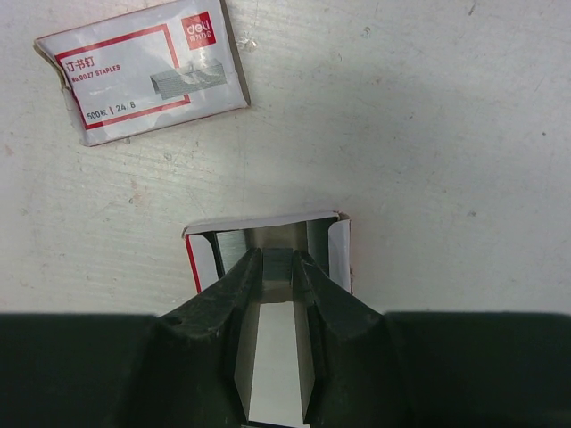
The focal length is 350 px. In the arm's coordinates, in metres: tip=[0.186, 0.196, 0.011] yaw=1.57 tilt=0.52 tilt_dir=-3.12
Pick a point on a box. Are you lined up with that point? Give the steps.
Box: at (155, 67)
Going straight down, the gripper lands at: (276, 254)
Offset right in the image ≈ -0.042 m
Offset up in the image ≈ 0.074 m
Image right, in the arm's axes = (cos(yaw), sin(yaw)) = (cos(1.57), sin(1.57)) = (0.001, 1.000)
Image up, in the arm's axes = (-sin(yaw), cos(yaw)) = (-1.000, 0.001)
Move = offset right · image right + offset up · image up = -0.042 · (0.001, 1.000) + 0.074 · (-1.000, 0.001) = (-0.074, -0.042) m
Target = tip + move = (0.186, 0.196) + (-0.074, -0.042) = (0.112, 0.154) m
Length of the move = √((-0.074)² + (-0.042)²) = 0.085 m
Lined up (within 0.02 m)? 0.085 ≥ 0.02, so no
